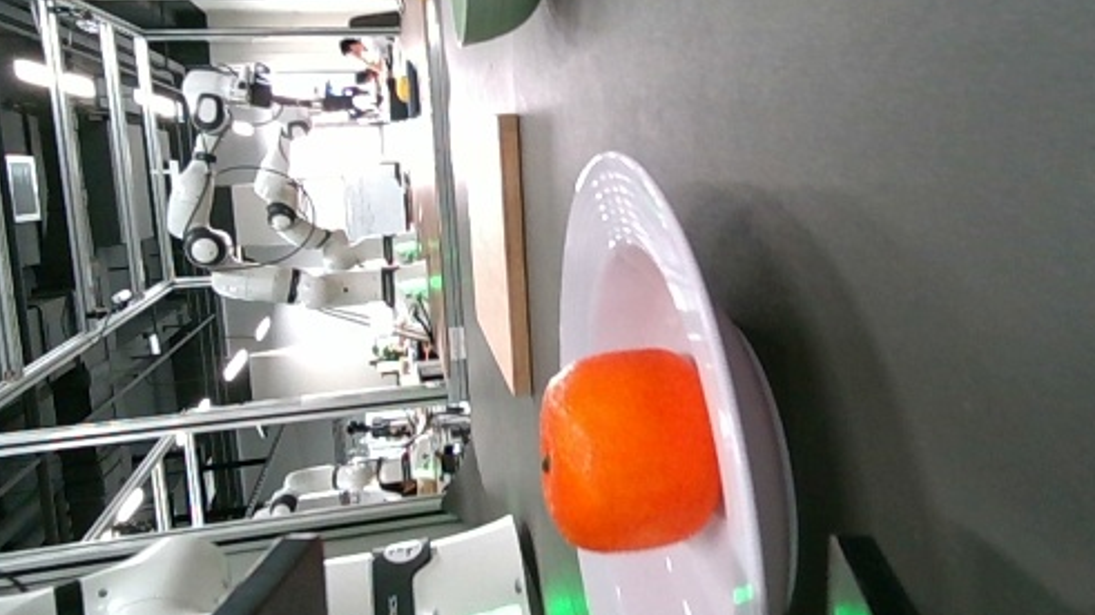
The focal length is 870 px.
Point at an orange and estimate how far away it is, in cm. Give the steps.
Location: (627, 440)
Endpoints: (611, 352), (641, 548)
Apparent size = sqrt((641 - 611)^2 + (548 - 352)^2) = 198 px
Physical size: about 6.3 cm
Distance from the camera = focal length * physical size / apparent size = 870 * 6.3 / 198 = 27.7 cm
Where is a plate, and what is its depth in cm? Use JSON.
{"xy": [687, 613], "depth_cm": 30.3}
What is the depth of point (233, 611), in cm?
12.4
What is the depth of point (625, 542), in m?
0.273
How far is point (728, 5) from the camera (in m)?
0.263
